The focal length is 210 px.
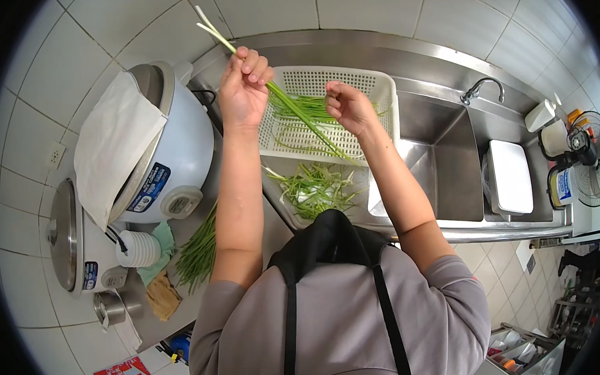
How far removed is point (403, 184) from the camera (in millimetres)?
331

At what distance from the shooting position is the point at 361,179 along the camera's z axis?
567mm

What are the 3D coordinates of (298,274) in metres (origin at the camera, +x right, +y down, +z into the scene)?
(-0.003, 0.113, 0.254)

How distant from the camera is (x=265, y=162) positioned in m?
0.62

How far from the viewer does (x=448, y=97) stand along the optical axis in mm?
577

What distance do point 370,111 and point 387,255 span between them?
9.21 inches

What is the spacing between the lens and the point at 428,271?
241mm

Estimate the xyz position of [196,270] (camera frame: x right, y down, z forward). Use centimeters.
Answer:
(-28.7, 22.9, 49.4)

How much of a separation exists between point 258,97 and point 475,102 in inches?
31.96

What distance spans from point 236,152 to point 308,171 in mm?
305

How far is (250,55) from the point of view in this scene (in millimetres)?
228

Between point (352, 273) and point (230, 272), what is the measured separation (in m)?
0.18

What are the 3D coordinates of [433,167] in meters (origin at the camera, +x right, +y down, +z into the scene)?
(0.644, -0.099, 0.859)

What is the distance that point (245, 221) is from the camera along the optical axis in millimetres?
317

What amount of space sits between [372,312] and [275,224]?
36.8 cm

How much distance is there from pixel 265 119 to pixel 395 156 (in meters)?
0.40

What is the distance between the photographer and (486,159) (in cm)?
75.3

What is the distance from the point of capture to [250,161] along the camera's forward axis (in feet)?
0.98
